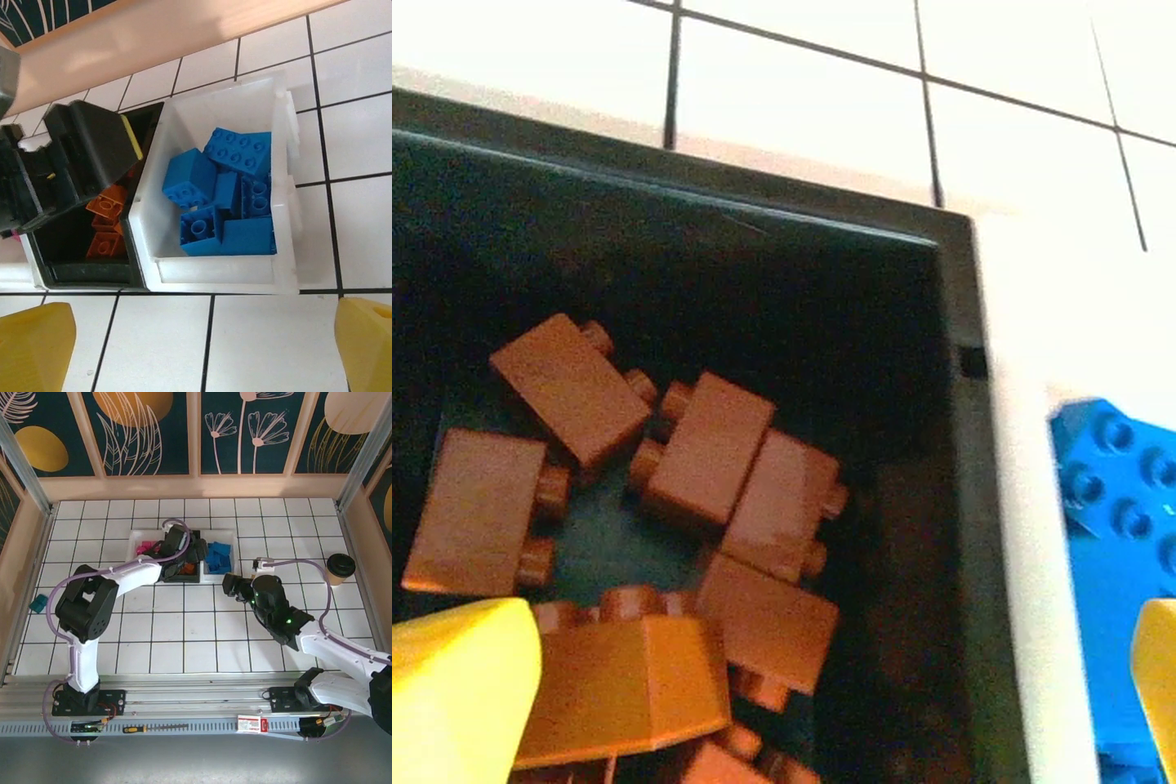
How far is the orange-brown plastic bricks located at (714, 466) to the black rectangular tray located at (958, 407)? Round it.
Answer: 2 inches
3 inches — is the orange-brown plastic bricks located at (714, 466) closer than that to the camera?
a. Yes b. No
Answer: b. No
the camera and the black rectangular tray located at (958, 407) less than 7 inches apart?
a. No b. Yes
Answer: b. Yes
